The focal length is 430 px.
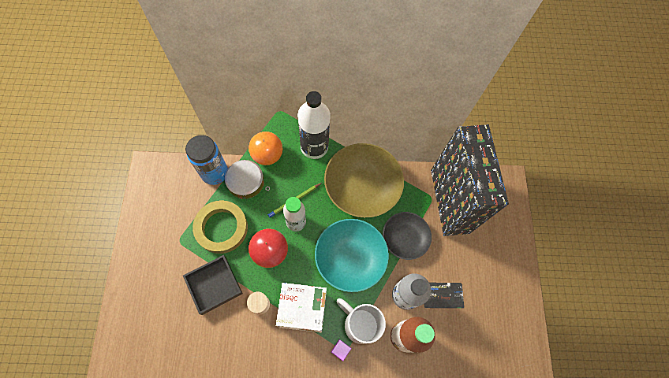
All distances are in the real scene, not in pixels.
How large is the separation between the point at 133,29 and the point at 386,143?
4.470 ft

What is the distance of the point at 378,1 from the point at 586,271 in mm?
1409

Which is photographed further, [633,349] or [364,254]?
[633,349]

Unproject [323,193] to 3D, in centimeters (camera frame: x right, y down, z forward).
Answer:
(-2.6, 1.0, 100.5)

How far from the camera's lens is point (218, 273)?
92.9 centimetres

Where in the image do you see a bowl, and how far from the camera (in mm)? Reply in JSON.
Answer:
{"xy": [364, 180], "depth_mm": 1015}

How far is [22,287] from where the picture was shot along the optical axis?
1658mm

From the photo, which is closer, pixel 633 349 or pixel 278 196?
pixel 278 196

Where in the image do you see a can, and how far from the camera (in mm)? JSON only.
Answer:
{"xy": [244, 179], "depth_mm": 972}

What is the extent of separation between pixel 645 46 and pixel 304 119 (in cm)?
214.2

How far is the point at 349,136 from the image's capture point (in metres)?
1.682

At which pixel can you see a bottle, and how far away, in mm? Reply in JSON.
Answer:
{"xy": [314, 126], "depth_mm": 890}

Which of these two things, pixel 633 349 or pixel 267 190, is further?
pixel 633 349

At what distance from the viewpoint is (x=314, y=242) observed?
3.163 ft

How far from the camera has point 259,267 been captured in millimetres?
940

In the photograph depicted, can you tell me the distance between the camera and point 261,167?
40.22 inches

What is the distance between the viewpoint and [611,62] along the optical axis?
83.78 inches

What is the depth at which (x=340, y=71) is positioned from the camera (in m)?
1.290

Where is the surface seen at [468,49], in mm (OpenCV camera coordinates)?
(364, -381, 1182)

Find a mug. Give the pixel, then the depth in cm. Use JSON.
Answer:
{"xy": [363, 322], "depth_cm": 90.4}

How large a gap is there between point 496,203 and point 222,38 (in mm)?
825
